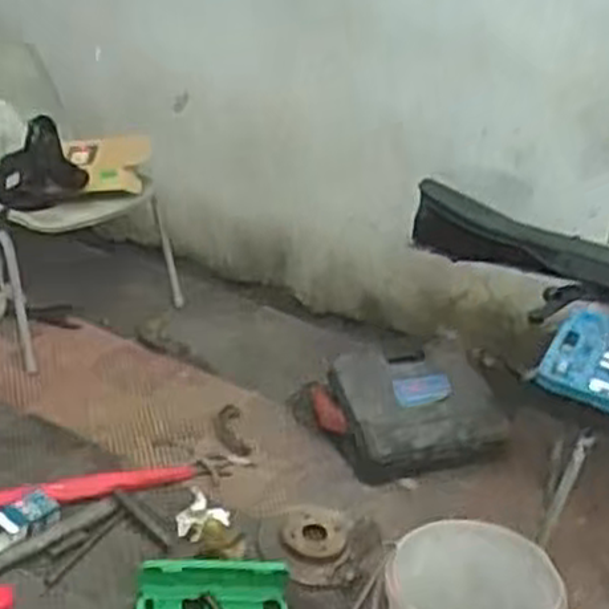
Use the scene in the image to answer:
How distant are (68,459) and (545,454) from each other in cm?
111.9

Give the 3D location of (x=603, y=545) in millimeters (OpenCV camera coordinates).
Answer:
(661, 536, 2204)

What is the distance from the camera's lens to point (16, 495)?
6.775ft

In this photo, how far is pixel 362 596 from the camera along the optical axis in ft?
6.568

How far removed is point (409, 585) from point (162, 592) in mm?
515

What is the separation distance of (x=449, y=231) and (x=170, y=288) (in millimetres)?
981

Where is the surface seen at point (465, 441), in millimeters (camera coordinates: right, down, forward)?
(380, 325, 2369)

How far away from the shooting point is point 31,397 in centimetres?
249.6

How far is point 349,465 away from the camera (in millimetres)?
2359

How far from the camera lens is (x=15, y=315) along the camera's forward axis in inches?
102.97

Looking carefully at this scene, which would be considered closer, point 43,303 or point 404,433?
point 404,433

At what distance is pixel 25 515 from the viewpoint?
6.614 feet

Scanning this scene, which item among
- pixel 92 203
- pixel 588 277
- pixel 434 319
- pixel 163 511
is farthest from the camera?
pixel 434 319

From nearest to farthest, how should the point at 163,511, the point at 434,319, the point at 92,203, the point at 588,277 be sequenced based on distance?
the point at 588,277, the point at 163,511, the point at 92,203, the point at 434,319

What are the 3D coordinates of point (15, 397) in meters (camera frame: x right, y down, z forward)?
(-0.729, 0.235, 2.518)

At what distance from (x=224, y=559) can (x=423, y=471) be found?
0.583 m

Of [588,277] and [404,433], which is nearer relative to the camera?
[588,277]

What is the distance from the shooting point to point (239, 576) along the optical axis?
1.943 metres

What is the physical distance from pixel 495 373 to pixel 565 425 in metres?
0.353

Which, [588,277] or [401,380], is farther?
[401,380]

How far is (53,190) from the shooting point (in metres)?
2.531

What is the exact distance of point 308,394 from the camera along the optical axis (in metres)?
2.536

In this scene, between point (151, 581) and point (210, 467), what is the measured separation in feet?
1.328
